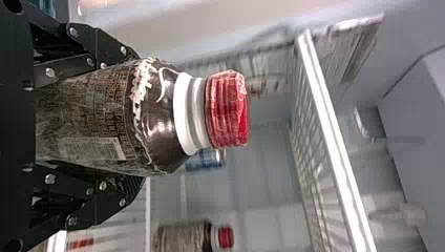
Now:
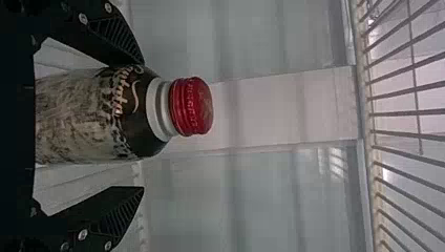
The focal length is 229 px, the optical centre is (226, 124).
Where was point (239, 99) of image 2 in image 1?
[245, 221]
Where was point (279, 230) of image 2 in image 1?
out of view
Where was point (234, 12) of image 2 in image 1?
[240, 171]
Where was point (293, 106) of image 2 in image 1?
[274, 226]
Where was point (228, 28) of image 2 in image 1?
[237, 180]
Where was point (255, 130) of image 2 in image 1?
[255, 240]
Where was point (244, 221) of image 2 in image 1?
out of view
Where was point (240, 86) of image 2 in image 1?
[245, 214]
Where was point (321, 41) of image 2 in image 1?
[287, 188]
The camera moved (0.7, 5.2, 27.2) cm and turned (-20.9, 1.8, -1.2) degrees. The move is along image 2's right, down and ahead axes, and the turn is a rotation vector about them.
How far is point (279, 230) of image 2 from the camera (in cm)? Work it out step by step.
Match in image 1: out of view, so can't triangulate
Depth by eye ≈ 29.1 cm
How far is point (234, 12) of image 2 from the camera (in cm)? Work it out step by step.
Match in image 1: (240, 171)
Lens distortion: small
Corrected for the turn = (240, 171) rotated by (20.9, -1.8, 1.2) degrees = (233, 87)
Parallax in y = 87 - 12 = 75 px
Pixels from centre = 87 - 124 = -37 px
Depth = (focal length · move down - pixels from centre · move ahead) / parallax = (229 · 5.2 - (-37) · 27.2) / 75 = (1190.8 - (-1006.4)) / 75 = 2197.2 / 75 = 29.3 cm
